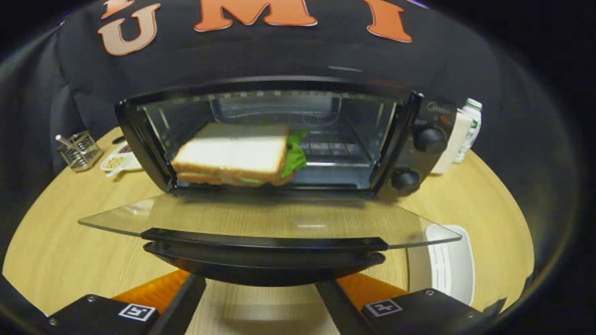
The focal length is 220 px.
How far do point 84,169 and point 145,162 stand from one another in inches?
19.27

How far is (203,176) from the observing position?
0.241 meters

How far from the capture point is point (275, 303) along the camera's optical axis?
192mm

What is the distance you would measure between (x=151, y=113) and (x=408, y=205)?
0.398 m

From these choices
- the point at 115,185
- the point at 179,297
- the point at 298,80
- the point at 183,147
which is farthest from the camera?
the point at 115,185

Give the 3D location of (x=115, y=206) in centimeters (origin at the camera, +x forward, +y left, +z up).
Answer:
(31.3, 35.3, -7.8)

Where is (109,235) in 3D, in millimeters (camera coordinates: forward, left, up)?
(253, 320, -126)

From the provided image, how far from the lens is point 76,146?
1.224 ft

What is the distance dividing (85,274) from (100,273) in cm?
4.3

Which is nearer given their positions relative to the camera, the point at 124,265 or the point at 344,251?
the point at 344,251

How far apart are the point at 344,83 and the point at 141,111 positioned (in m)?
0.202

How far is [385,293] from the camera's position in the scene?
0.296 feet

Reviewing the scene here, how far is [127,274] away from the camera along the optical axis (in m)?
0.203

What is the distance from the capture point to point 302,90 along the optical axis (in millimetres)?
177

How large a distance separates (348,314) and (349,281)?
2.9 cm

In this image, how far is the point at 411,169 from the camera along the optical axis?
0.232 metres

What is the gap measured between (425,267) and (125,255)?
41.0cm

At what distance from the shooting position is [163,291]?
82 mm

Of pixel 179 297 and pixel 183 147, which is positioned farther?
pixel 183 147

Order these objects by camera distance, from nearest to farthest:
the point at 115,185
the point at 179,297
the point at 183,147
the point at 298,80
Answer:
the point at 179,297, the point at 298,80, the point at 183,147, the point at 115,185

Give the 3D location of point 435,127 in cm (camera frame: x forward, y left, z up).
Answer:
(18.9, -14.3, 5.1)

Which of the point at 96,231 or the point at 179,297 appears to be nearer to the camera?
the point at 179,297

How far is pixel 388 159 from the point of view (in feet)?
0.738
